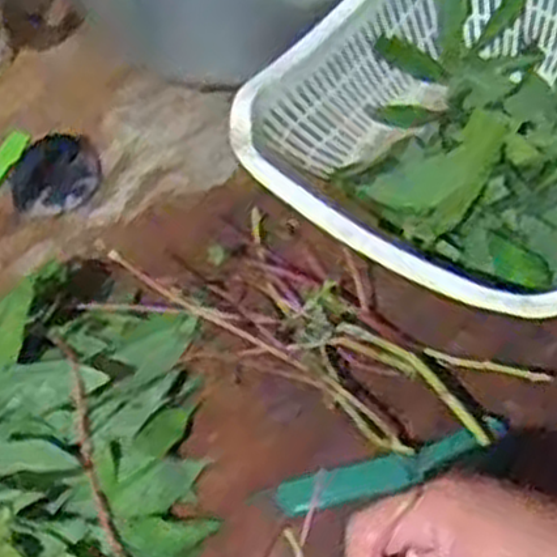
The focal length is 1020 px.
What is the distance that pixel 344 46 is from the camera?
75.0 centimetres

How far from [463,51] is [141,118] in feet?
0.85

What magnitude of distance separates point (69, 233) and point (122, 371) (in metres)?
0.14

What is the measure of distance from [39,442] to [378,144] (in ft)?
1.07

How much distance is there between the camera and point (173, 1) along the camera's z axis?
74.9 cm

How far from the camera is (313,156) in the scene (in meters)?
0.73

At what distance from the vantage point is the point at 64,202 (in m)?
0.78

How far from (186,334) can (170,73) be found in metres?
0.24

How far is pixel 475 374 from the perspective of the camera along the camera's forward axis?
0.65 meters

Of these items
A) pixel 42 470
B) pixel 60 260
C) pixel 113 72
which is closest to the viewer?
pixel 42 470

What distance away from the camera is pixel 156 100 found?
823mm

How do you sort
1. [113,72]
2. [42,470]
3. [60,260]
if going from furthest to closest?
[113,72], [60,260], [42,470]

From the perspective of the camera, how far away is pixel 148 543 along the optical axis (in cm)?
61.3

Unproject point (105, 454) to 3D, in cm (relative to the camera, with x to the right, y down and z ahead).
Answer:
(-10.3, 10.5, 62.2)

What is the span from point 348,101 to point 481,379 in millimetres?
240

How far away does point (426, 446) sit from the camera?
61.7 centimetres

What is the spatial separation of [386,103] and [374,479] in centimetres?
30.0

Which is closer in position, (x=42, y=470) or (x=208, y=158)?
(x=42, y=470)

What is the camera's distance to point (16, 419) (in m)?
0.62

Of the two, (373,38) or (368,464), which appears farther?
(373,38)

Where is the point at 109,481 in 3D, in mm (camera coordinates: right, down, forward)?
(-100, 121, 621)

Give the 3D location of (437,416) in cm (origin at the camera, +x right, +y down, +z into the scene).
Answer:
(9.8, 8.5, 62.2)
